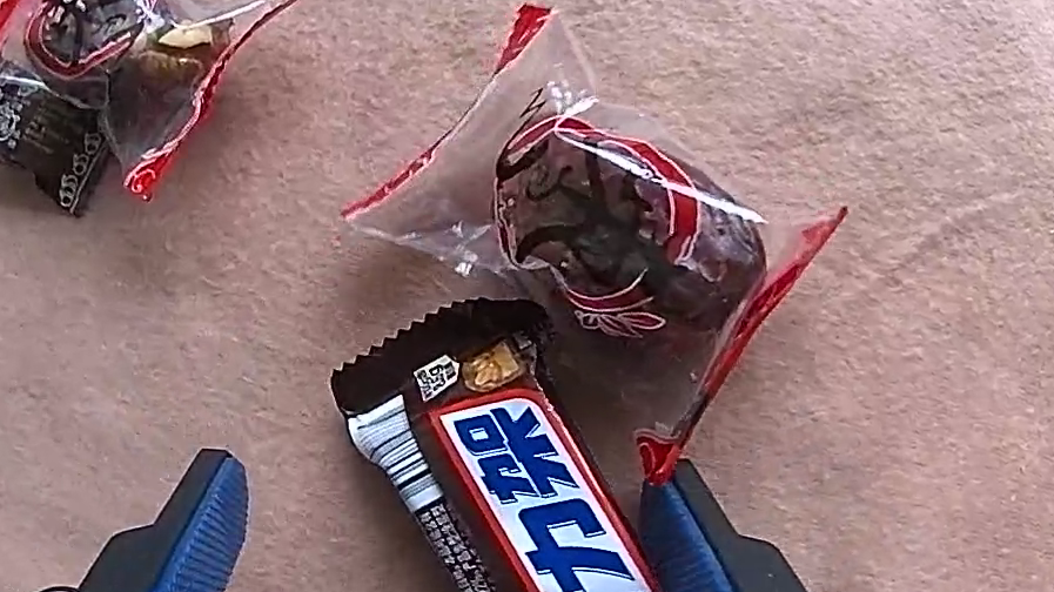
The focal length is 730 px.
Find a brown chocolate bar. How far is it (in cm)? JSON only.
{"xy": [455, 410], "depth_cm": 11.3}
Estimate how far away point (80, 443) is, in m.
0.147
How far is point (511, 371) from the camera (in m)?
0.115
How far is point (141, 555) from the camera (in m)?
0.083
